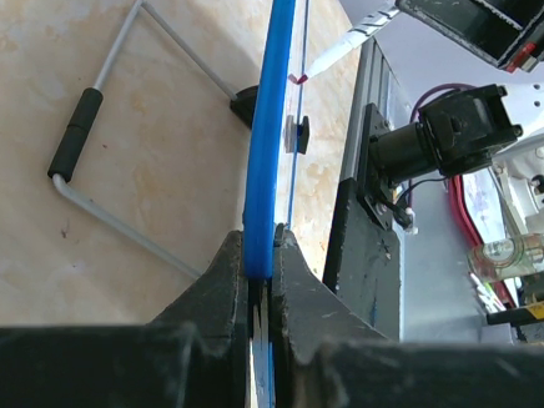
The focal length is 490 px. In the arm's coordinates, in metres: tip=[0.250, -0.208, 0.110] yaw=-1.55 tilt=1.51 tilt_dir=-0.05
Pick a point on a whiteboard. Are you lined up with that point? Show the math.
Whiteboard: at (265, 129)
Spot straight below the gripper: (68, 311)
Gap right in the picture ≈ -0.042 m (measured in the arm's xy plane; from this camera angle, the point appears right of the landing spot)
Gap up in the picture ≈ -0.002 m
Picture right, in the arm's axes = (cos(yaw), sin(yaw)) = (cos(-1.55), sin(-1.55)) = (0.021, -1.000)
Picture up, in the arm's axes = (-sin(yaw), cos(yaw)) = (1.000, 0.021)
Move = gap right · picture right + gap up · picture up = -0.042 · (0.021, -1.000) + (-0.002) · (1.000, 0.021) = (-0.003, 0.042) m
New position = tip + move = (0.250, -0.208) + (-0.003, 0.042) = (0.247, -0.166) m
Distance to move = √((-0.003)² + 0.042²) = 0.042 m
Lined up (within 0.02 m)? 0.042 ≥ 0.02, so no
